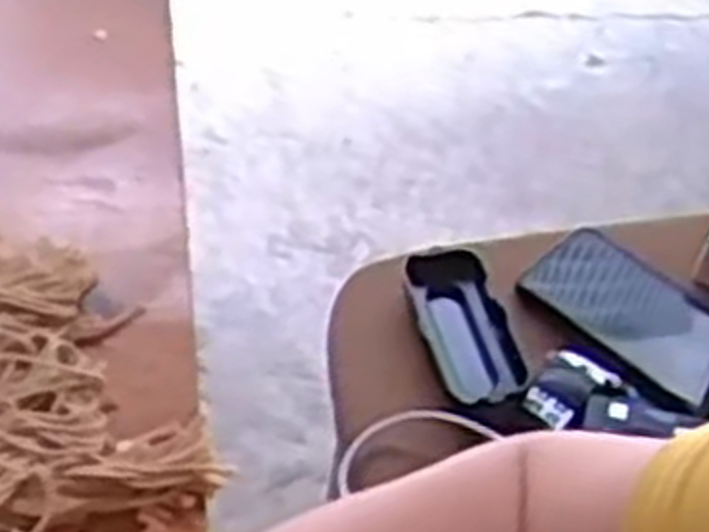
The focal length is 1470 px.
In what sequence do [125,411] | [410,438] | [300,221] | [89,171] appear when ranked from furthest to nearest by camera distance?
[300,221]
[410,438]
[89,171]
[125,411]

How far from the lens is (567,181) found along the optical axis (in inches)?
61.42

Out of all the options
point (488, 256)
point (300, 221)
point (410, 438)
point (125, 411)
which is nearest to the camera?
point (125, 411)

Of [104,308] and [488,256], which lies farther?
[488,256]

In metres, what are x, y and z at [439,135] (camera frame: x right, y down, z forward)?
(0.089, -0.137, 1.547)

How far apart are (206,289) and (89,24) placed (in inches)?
30.66

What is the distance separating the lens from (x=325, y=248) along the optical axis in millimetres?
1450

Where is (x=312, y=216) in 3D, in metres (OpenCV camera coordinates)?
(-0.042, -0.050, 1.455)

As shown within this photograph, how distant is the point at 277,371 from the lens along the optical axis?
1348 mm

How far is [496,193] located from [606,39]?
10.89 inches

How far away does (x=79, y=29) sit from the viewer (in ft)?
2.008

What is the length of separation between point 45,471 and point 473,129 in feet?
3.796

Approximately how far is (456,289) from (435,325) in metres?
0.029

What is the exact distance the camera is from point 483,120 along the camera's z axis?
5.210 ft

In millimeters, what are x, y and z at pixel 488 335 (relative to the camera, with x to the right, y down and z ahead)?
(81, 41, 893)

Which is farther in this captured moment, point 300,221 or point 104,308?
point 300,221

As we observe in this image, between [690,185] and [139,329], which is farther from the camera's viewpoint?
[690,185]

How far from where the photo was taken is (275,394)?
1.332m

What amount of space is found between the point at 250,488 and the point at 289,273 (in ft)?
0.833

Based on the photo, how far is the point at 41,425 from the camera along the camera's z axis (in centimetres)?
47.5

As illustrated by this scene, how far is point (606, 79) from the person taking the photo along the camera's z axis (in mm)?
1643

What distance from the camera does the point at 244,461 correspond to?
1292 mm

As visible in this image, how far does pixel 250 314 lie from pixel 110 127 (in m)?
0.808
